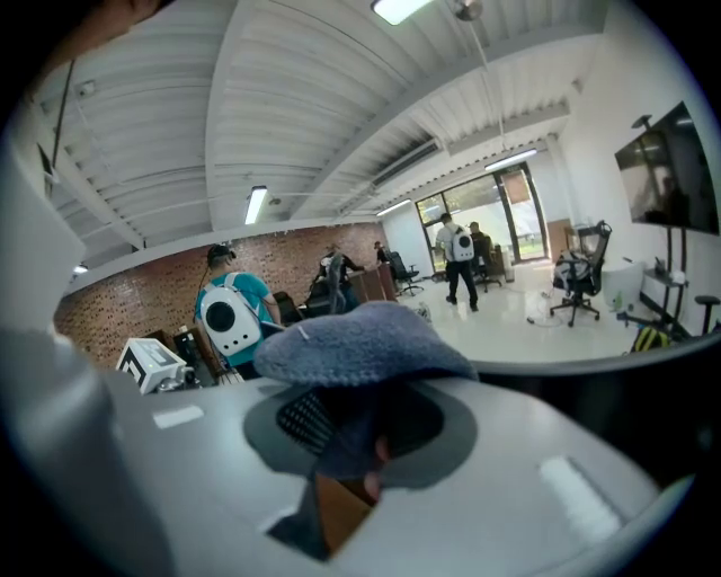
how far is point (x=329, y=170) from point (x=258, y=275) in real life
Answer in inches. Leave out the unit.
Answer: 102.7
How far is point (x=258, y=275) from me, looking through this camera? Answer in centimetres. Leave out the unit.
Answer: 340.9
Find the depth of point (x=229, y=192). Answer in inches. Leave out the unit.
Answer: 82.2
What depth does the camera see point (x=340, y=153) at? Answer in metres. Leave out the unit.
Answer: 2.160
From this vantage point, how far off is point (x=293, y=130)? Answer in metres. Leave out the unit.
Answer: 1.487
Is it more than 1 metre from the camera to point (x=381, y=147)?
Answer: yes
